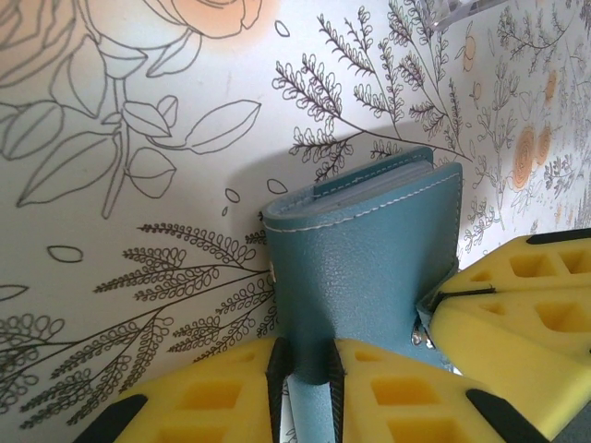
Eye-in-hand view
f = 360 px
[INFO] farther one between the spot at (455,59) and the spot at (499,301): spot at (455,59)
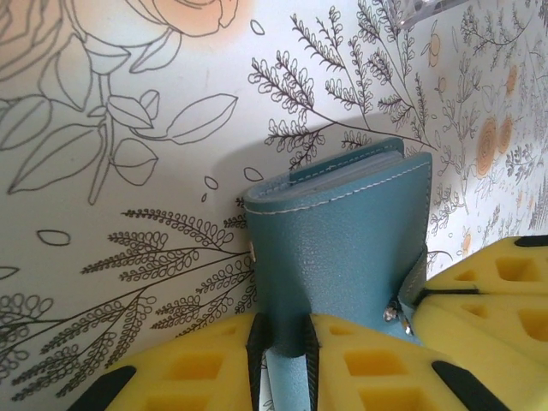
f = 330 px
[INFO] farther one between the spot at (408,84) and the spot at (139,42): spot at (408,84)
